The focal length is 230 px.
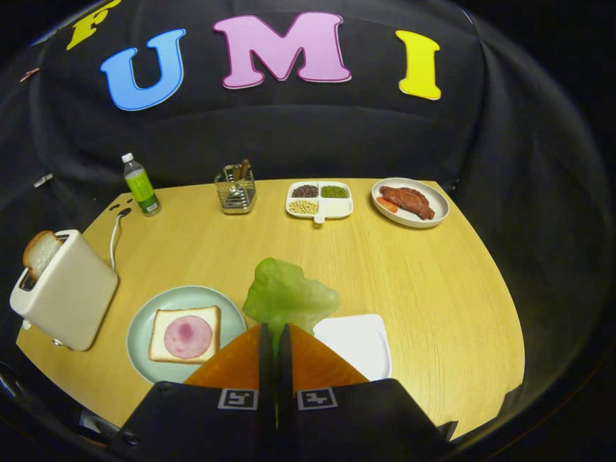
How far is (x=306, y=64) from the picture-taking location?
0.484 m

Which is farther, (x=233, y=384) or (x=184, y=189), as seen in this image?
(x=184, y=189)

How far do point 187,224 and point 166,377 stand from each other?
16.93 inches

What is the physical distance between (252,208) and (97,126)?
29.29 inches

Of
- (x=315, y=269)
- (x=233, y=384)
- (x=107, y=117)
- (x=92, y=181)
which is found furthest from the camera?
(x=92, y=181)

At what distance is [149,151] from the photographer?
0.638 m

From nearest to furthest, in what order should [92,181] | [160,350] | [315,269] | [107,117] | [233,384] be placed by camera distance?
[233,384]
[160,350]
[315,269]
[107,117]
[92,181]

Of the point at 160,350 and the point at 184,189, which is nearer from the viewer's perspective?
the point at 160,350

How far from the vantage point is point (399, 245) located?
44.7 centimetres

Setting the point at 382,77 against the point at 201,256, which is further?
the point at 382,77

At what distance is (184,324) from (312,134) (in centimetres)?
64.3

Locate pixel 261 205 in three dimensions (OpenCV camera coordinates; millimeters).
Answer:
(-119, -77, 595)

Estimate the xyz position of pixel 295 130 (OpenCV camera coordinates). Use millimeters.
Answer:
(-28, -342, 635)

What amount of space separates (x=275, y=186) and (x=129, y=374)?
64.3 cm

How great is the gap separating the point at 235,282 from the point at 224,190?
10.34 inches

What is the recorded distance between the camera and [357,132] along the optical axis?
0.646m

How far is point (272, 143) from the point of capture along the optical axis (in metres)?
0.662

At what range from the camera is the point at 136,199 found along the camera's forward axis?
20.95 inches

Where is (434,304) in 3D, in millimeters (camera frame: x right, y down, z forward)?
(213, 135, 329)

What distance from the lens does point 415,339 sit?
11.19 inches

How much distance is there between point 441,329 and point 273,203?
0.500 m

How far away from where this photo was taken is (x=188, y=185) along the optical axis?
75.0 centimetres

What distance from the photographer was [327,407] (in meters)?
0.055
